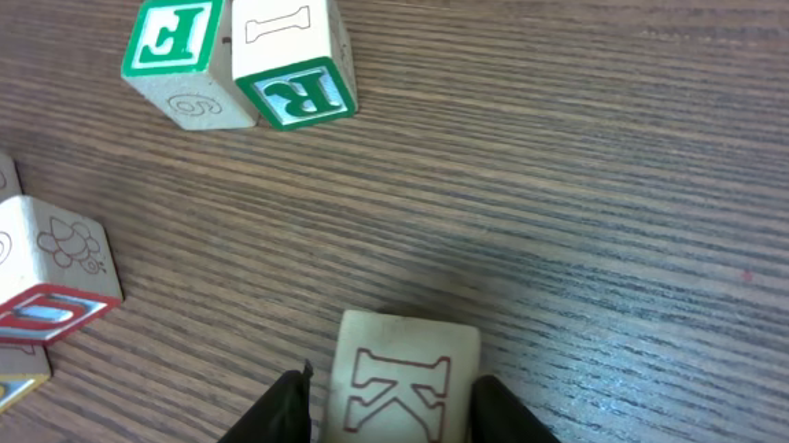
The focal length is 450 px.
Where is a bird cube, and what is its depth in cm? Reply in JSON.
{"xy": [41, 274], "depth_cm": 11.8}
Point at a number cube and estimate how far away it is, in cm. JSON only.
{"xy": [8, 366], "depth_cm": 12.7}
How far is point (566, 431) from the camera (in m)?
0.110
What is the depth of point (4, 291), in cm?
11.7
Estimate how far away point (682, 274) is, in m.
0.116
